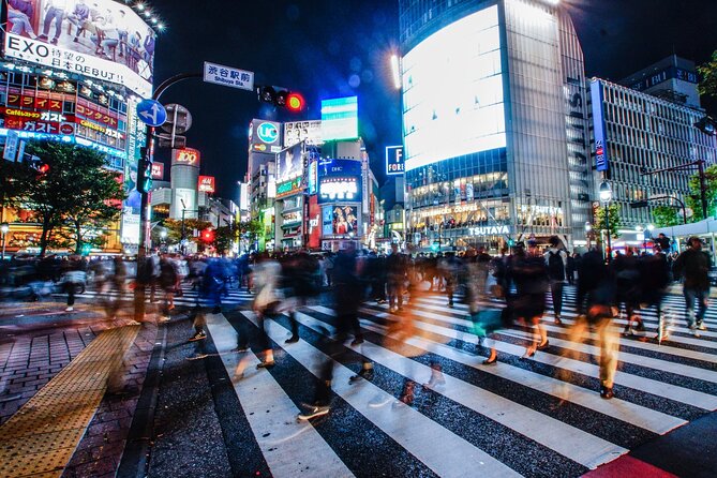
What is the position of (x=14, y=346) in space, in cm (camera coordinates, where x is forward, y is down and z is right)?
(692, 207, -662)

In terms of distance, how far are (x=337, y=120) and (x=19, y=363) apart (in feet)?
222

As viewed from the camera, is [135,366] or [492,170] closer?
[135,366]

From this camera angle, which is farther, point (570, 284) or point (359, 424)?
point (570, 284)

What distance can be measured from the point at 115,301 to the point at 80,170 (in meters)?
27.2

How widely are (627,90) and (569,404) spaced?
300 feet

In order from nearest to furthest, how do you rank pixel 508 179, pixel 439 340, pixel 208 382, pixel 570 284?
pixel 208 382, pixel 439 340, pixel 570 284, pixel 508 179

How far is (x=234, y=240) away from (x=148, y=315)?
5692 cm

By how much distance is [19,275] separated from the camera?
48.0ft

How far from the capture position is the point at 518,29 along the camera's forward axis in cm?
6406

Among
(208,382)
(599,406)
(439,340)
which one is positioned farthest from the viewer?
(439,340)

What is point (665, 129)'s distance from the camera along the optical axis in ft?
251

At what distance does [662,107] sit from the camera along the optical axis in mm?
76812

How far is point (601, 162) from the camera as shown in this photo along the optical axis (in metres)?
49.0

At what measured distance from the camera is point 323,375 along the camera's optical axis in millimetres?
4152

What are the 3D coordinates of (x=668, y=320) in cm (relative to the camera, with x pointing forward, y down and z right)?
(895, 204, 771)

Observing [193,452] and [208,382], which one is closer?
[193,452]

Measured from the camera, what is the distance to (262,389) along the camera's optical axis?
484 cm

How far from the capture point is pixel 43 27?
4094 cm

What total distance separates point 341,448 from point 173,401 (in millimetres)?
2450

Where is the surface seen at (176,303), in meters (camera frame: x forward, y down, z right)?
(14.27, 2.57, -7.23)

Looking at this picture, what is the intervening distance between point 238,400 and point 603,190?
23.3 m

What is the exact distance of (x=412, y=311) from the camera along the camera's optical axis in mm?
11031
